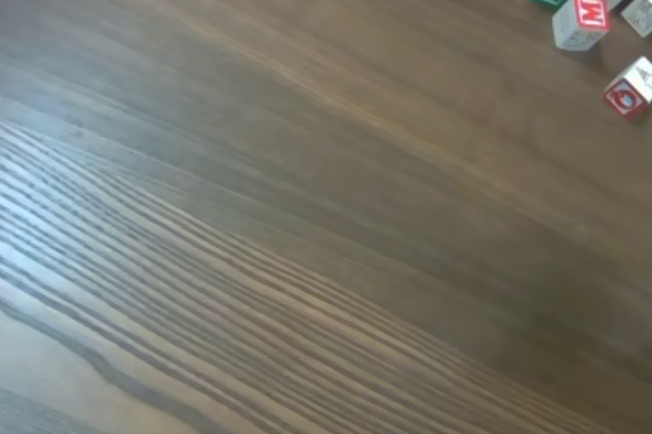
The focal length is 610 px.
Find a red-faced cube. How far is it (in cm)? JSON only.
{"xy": [583, 14], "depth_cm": 48.3}
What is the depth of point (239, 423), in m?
0.396
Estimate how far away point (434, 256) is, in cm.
44.7
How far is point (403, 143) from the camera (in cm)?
45.9
